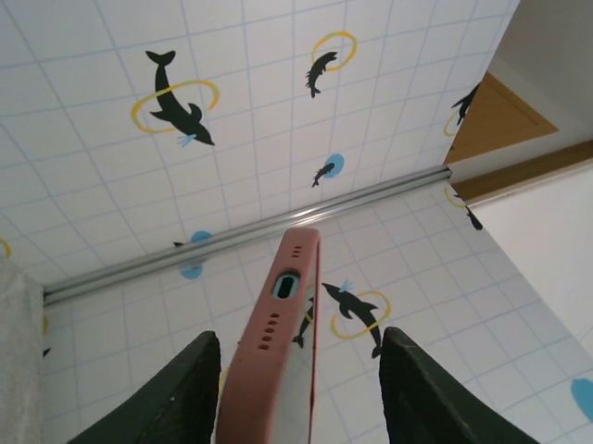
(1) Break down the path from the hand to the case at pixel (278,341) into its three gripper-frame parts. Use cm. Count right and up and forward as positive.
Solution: -0.6, +0.4, -0.2
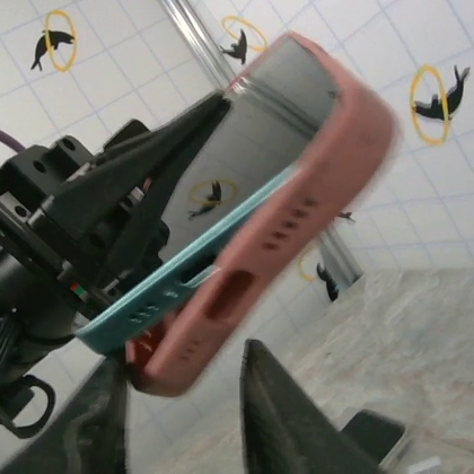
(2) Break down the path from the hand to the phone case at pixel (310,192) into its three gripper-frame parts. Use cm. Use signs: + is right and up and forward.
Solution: +1.7, +4.7, -1.3
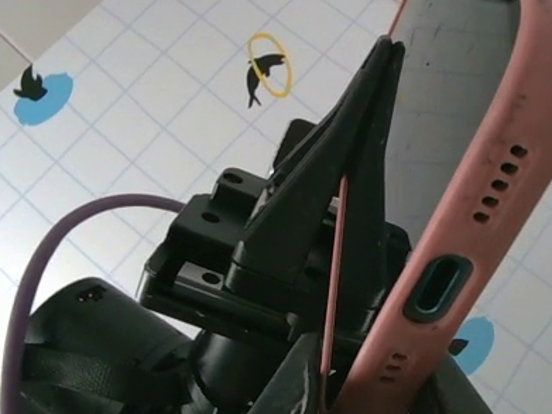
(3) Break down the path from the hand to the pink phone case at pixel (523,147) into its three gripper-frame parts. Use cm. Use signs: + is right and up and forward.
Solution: +1.6, +4.7, -1.4
